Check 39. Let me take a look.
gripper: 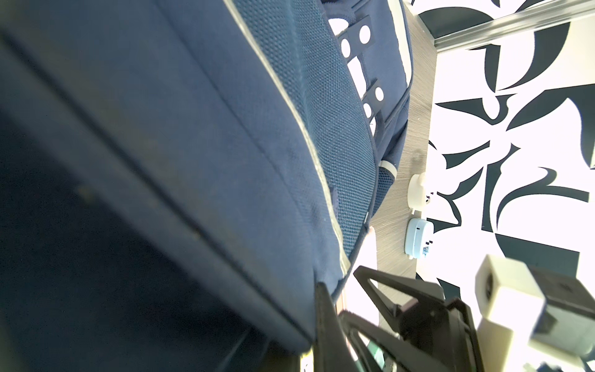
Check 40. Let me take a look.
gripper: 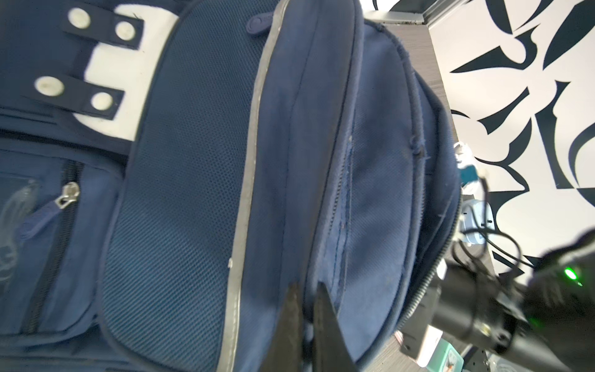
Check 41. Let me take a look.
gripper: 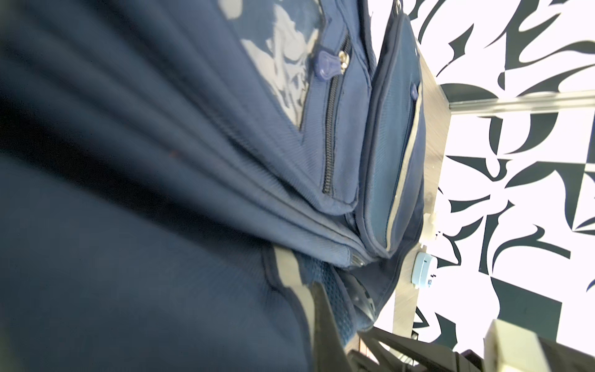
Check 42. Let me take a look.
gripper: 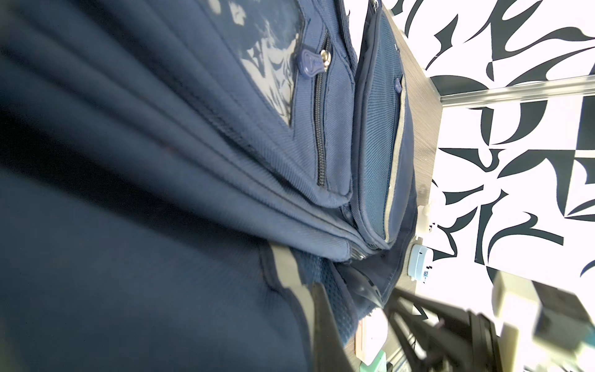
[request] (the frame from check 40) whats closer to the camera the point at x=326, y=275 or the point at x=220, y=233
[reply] the point at x=326, y=275
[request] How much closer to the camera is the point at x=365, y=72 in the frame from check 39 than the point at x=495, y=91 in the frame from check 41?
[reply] 40.6 centimeters
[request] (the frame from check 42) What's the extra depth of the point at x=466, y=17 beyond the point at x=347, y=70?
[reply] 26.0 centimeters
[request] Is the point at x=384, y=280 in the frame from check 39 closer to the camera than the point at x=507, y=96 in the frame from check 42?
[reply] yes
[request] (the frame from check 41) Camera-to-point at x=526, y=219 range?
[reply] 57.4 centimeters
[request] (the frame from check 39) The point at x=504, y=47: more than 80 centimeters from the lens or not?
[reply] no
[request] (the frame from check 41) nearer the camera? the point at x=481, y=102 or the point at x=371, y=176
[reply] the point at x=371, y=176
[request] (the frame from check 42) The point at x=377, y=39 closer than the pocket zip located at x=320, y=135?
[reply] no
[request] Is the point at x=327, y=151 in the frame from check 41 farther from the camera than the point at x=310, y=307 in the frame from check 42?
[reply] yes
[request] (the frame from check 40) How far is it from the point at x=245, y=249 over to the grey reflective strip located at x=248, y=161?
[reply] 4.7 centimeters
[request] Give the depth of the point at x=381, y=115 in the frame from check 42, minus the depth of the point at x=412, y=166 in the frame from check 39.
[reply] -31.5 centimeters
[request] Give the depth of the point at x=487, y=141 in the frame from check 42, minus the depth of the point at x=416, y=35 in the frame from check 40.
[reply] 12.1 centimeters
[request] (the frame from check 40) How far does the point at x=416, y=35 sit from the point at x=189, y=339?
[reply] 68.0 centimeters
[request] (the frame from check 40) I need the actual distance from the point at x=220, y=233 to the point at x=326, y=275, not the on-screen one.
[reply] 7.3 centimeters
